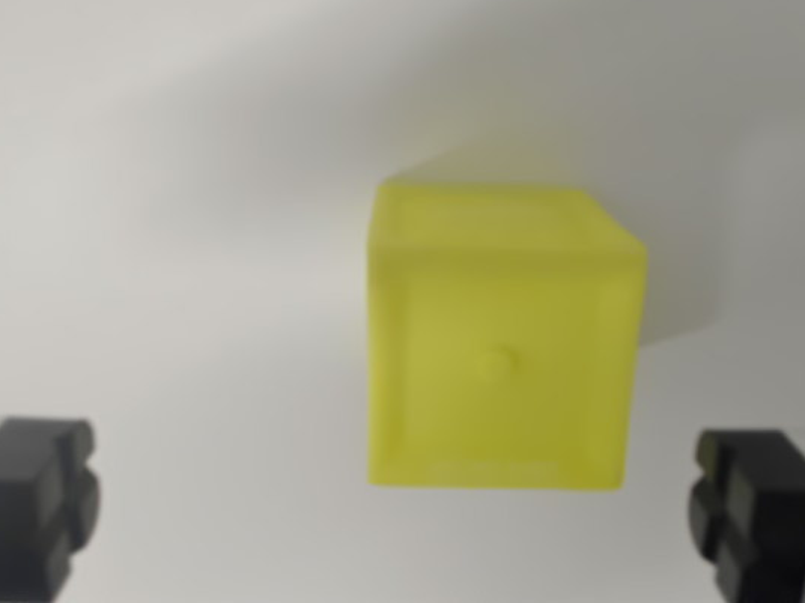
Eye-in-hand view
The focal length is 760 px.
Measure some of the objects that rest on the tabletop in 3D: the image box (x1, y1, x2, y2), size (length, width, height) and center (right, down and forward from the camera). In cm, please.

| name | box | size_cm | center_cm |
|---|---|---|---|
| yellow cube | [369, 180, 646, 489] | [5.3, 5.1, 5.4] | [1.9, 0.4, 17.3] |

